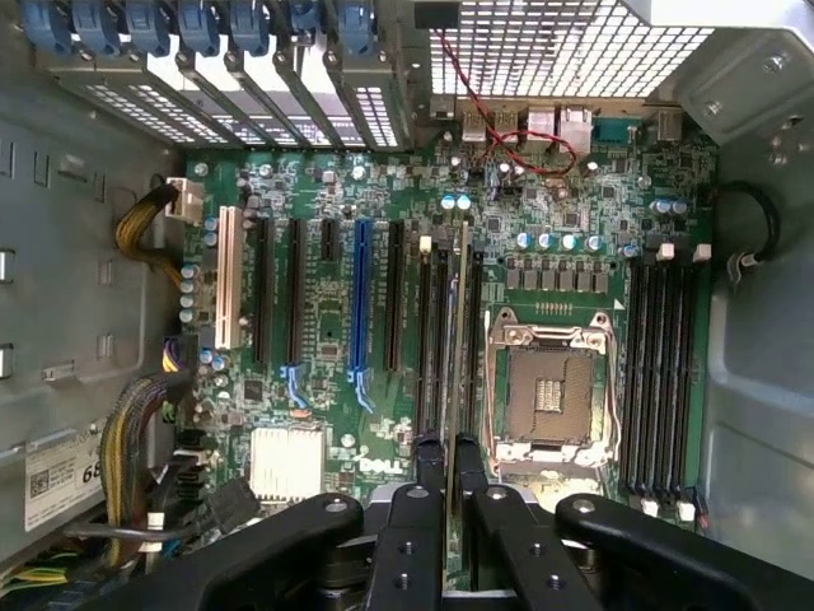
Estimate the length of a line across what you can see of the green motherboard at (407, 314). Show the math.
Actual size ≈ 27.0 cm
Edges: (187, 316), (630, 312)
Apparent size = √((630 − 187)² + (316 − 312)²) = 443 px
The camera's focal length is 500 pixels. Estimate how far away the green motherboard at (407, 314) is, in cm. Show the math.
Depth = focal length × actual size ÷ apparent size = 500 × 27.0 ÷ 443 = 30.5 cm
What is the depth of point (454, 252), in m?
0.298
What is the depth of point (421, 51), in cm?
21.7
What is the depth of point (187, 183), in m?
0.291
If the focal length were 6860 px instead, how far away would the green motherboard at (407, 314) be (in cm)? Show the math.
Depth = focal length × actual size ÷ apparent size = 6860 × 27.0 ÷ 443 = 418.1 cm
